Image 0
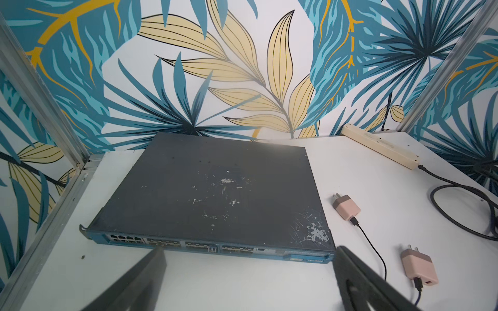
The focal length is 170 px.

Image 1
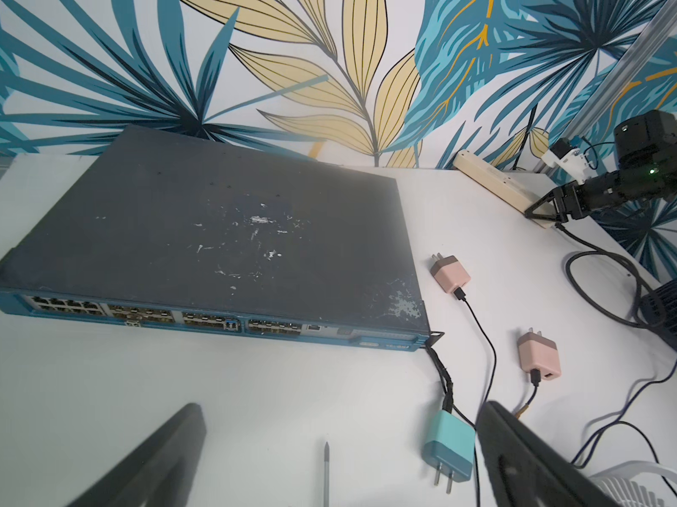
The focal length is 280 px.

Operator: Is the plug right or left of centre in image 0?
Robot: right
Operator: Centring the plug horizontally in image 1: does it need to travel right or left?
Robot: left
